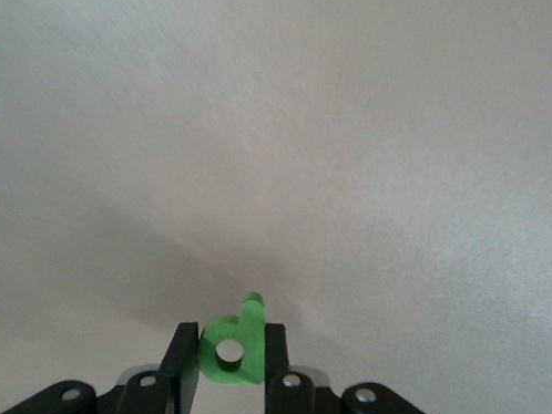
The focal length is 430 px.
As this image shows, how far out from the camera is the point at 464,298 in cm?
18.1

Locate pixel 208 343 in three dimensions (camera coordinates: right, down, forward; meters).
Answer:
(-0.023, 0.048, 0.149)

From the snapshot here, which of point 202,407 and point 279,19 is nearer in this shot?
point 279,19

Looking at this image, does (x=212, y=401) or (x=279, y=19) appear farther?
(x=212, y=401)

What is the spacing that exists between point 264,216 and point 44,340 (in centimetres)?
11.0

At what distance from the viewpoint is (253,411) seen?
187mm

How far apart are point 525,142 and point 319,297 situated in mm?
103

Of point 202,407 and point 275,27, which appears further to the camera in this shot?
point 202,407

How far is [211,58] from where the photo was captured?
16.8cm

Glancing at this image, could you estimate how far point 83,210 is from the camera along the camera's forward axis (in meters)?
0.175

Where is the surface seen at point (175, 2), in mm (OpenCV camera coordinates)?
(-39, -80, 165)

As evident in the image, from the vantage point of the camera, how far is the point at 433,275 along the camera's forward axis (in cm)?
17.9

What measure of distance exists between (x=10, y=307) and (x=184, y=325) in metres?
0.084

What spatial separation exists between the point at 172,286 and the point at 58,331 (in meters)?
0.055

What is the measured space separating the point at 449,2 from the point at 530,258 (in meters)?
0.107

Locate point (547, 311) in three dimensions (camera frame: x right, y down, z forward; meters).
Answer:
(0.112, 0.043, 0.182)

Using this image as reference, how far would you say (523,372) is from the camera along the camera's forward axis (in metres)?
0.185

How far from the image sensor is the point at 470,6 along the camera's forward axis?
16.6 centimetres

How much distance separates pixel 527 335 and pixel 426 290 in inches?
1.84

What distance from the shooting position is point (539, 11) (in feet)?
0.545

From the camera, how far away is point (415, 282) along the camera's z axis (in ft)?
0.590
